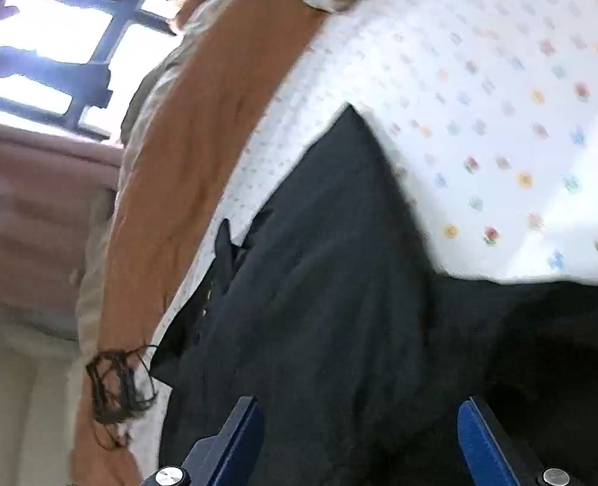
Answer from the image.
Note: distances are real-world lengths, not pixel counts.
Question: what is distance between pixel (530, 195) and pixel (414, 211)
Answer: 6.9 centimetres

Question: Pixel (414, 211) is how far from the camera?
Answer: 19.5 centimetres

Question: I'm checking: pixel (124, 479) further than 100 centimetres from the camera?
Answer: nope

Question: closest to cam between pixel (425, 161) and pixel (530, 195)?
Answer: pixel (530, 195)

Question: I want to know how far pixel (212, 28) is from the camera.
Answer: 58.3 centimetres

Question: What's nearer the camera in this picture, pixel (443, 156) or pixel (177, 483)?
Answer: pixel (177, 483)

